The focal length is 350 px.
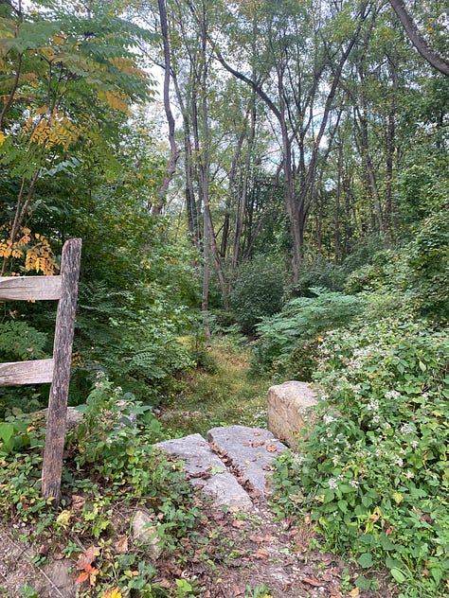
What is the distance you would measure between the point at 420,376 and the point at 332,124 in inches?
723

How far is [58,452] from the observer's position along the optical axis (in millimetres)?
2096

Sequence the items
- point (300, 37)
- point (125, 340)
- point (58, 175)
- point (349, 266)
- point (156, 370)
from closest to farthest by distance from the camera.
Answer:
point (58, 175) < point (125, 340) < point (156, 370) < point (300, 37) < point (349, 266)

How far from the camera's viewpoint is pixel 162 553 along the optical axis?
205cm

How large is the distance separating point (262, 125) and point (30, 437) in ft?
64.9

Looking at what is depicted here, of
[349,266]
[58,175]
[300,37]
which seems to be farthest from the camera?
[349,266]

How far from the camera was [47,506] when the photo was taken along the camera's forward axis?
6.74 feet

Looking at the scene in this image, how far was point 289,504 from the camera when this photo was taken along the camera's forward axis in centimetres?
281

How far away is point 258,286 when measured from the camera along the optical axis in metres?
13.4

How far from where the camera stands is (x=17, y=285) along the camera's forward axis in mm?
2164

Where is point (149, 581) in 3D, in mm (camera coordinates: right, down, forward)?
(-407, 1527, 1864)

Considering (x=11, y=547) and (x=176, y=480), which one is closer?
(x=11, y=547)

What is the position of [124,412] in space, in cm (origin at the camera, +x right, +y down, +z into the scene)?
(-76, 86, 264)

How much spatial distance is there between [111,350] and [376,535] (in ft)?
10.5

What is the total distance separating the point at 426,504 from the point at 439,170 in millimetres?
10227

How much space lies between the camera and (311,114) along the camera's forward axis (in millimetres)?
14398

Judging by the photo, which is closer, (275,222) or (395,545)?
(395,545)

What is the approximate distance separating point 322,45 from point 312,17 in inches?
38.4

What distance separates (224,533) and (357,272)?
995cm

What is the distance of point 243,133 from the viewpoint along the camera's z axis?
1775cm

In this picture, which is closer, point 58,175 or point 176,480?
point 176,480

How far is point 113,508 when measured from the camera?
7.06 ft

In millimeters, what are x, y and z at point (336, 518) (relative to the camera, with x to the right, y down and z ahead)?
(781, 1525, 2400)
